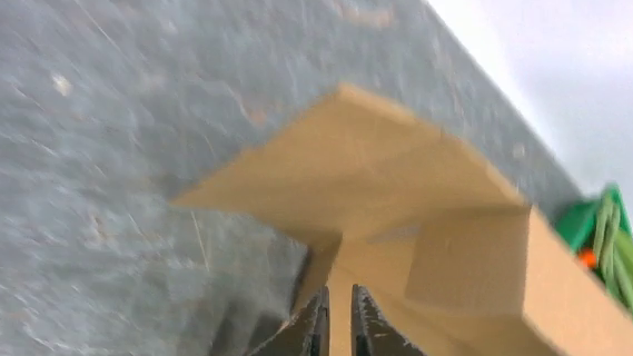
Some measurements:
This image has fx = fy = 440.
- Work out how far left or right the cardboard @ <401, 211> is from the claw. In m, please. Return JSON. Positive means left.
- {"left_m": -0.04}
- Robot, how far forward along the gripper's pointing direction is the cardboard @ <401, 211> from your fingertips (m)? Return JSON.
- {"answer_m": 0.10}
